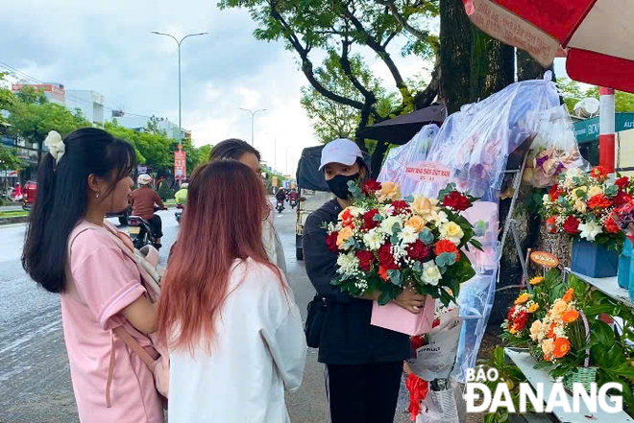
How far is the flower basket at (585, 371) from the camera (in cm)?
224.6
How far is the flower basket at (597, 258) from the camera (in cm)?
288.7
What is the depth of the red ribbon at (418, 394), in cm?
272.5
